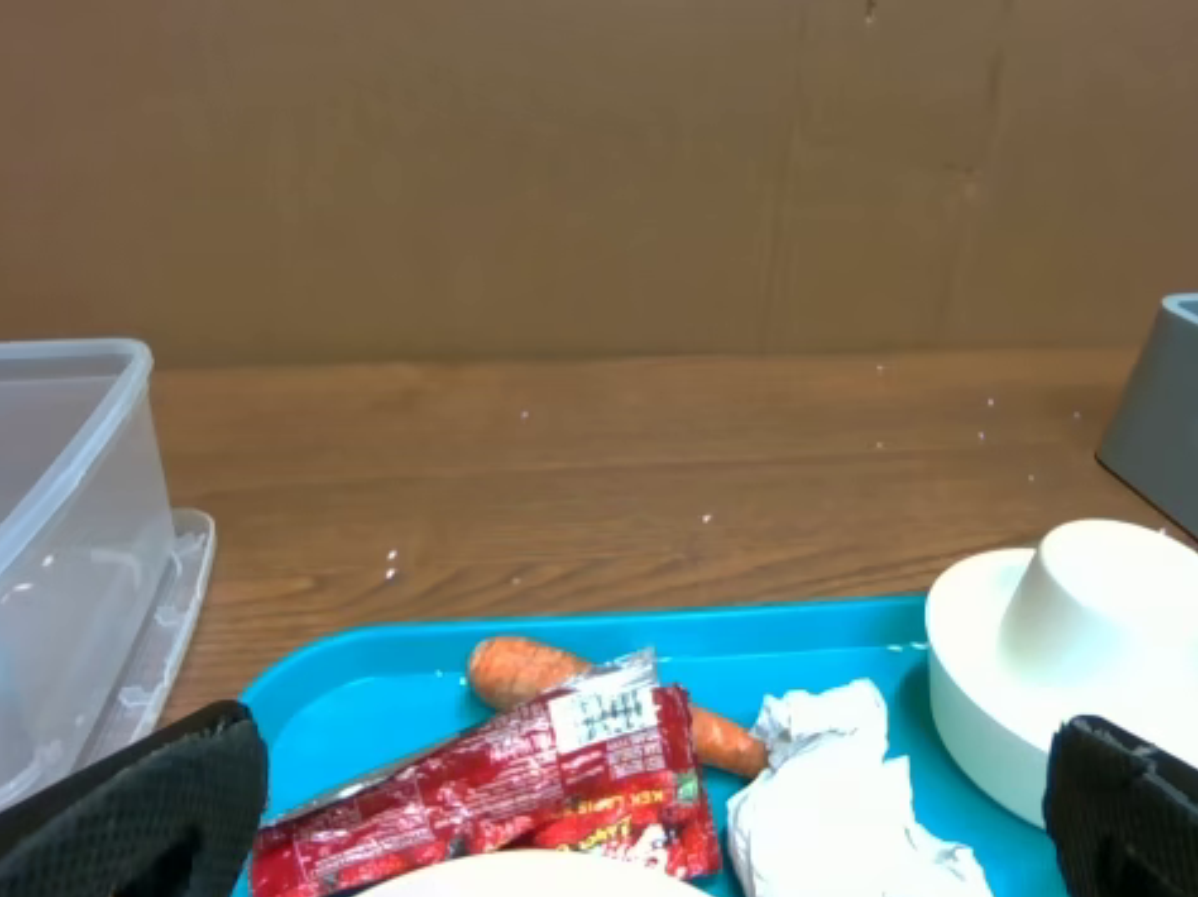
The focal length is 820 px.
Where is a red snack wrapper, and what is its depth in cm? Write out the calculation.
Location: (564, 779)
Edge pixels: (321, 797), (699, 768)
Apparent span = √((699 - 321)² + (797 - 768)²) = 379 px
Physical span ≈ 11.6 cm
Distance = focal length × physical span / apparent span = 820 × 11.6 / 379 = 25.1 cm
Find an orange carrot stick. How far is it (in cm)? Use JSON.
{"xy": [519, 668], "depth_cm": 30.3}
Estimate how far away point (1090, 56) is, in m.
0.57
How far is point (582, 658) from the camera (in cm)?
31.8
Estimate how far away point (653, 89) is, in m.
0.54
